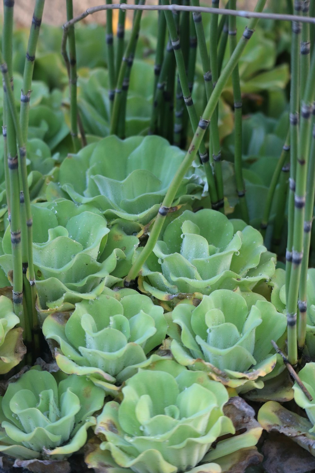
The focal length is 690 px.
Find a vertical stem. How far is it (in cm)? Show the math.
Position in the image: (123, 71)
Edge pixels: (109, 133), (141, 2)
Apparent size = √((141 − 109)² + (133 − 2)²) = 135 px
Physical size ≈ 16.1 cm
Depth = focal length × physical size ÷ apparent size = 690 × 16.1 ÷ 135 = 82.3 cm
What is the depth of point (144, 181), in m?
0.75
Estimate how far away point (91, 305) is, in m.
0.65
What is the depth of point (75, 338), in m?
0.64
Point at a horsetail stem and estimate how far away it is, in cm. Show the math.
Position in the image: (273, 185)
Edge pixels: (263, 237), (288, 131)
Apparent size = √((288 − 263)² + (237 − 131)²) = 109 px
Physical size ≈ 12.3 cm
Depth = focal length × physical size ÷ apparent size = 690 × 12.3 ÷ 109 = 77.9 cm
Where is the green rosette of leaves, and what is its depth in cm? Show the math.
Position in the image: (127, 177)
Edge pixels: (59, 177), (201, 179)
Apparent size = √((201 − 59)² + (179 − 177)²) = 142 px
Physical size ≈ 16.0 cm
Depth = focal length × physical size ÷ apparent size = 690 × 16.0 ÷ 142 = 77.7 cm
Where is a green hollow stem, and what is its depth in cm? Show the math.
Position in the image: (292, 141)
Edge pixels: (292, 342), (297, 1)
Apparent size = √((297 − 292)² + (342 − 1)²) = 341 px
Physical size ≈ 29.8 cm
Depth = focal length × physical size ÷ apparent size = 690 × 29.8 ÷ 341 = 60.3 cm
